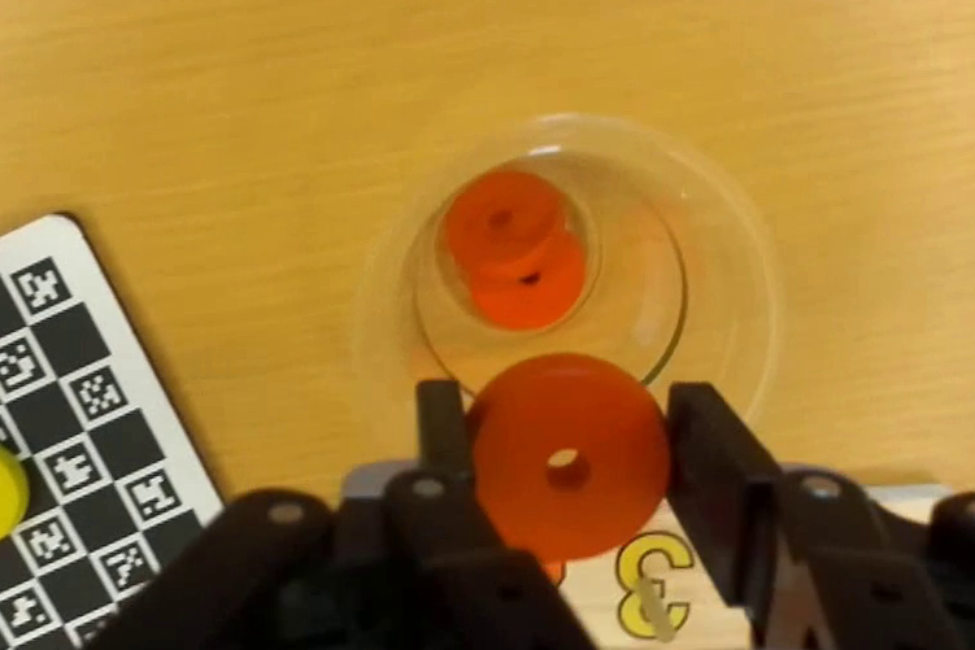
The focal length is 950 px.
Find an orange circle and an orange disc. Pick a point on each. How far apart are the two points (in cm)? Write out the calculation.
Orange circle: at (504, 218), depth ~ 29.2 cm
Orange disc: at (562, 415), depth ~ 16.3 cm
Difference in the image plane ~ 4.7 cm
Depth difference = 29.2 - 16.3 = 12.9 cm
Distance = sqrt(difference in the image plane**2 + depth difference**2) = sqrt(4.7**2 + 12.9**2) = 13.7 cm
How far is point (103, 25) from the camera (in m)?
0.298
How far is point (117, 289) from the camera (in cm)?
31.8
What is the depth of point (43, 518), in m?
0.326
